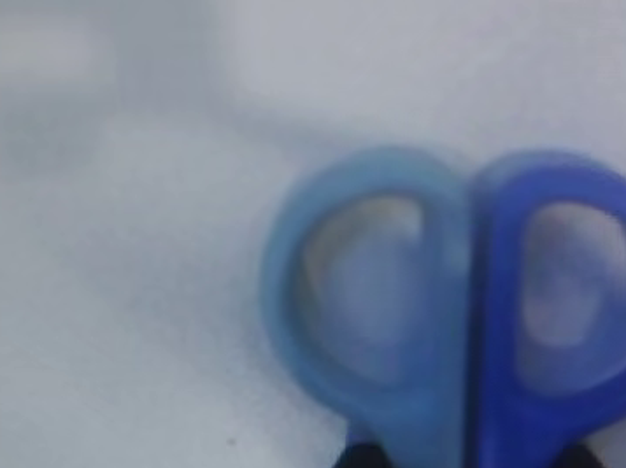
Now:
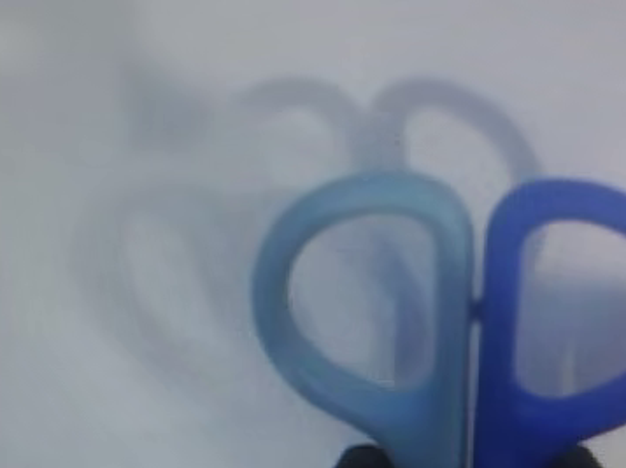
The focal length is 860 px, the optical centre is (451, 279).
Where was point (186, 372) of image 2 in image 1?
[35, 148]
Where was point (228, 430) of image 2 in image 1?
[107, 220]
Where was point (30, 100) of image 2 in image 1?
out of view
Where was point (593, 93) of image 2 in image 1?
out of view
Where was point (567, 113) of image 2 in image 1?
out of view
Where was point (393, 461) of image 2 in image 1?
on the gripper
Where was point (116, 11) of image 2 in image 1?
out of view
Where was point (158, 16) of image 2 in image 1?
out of view
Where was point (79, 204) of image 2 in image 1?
out of view
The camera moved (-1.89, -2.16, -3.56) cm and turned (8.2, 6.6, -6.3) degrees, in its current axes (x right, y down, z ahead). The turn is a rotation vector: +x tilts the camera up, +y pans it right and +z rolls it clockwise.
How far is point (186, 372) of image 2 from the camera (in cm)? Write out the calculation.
Match in image 1: (35, 148)
Lens distortion: small
With the camera's turn undone = (35, 148) rotated by (-8.2, -6.6, 6.3) degrees = (-76, 215)
Parallax in x = -76 - 186 = -262 px
Pixels from centre = -76 - 451 = -527 px
Depth = (focal length * move right - pixels from centre * move ahead) / parallax = (860 * (-1.89) - (-527) * (-3.56)) / (-262) = (-1625.4 - 1876.12) / (-262) = -3501.52 / (-262) = 13.4 cm
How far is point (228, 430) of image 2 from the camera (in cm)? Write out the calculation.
Match in image 1: (107, 220)
Lens distortion: small
With the camera's turn undone = (107, 220) rotated by (-8.2, -6.6, 6.3) degrees = (-10, 298)
Parallax in x = -10 - 228 = -238 px
Pixels from centre = -10 - 451 = -461 px
Depth = (focal length * move right - pixels from centre * move ahead) / parallax = (860 * (-1.89) - (-461) * (-3.56)) / (-238) = (-1625.4 - 1641.16) / (-238) = -3266.56 / (-238) = 13.7 cm
